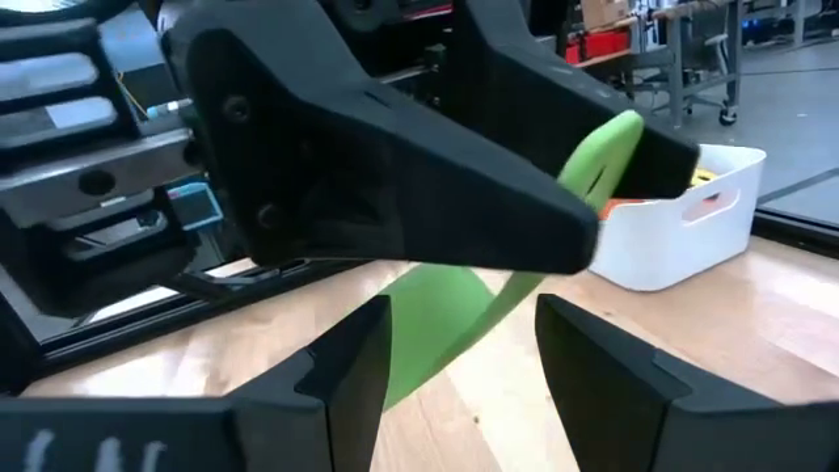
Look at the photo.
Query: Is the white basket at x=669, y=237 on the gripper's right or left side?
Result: That's right.
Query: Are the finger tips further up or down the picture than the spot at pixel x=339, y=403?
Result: The finger tips are further up in the picture.
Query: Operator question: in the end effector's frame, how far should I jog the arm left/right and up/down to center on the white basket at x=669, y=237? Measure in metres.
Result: You'd move 0.172 m right and 0.053 m down.
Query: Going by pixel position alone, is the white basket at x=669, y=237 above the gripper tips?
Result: Yes.
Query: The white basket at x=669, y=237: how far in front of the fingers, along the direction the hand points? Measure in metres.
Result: 0.197 m along the approach axis.
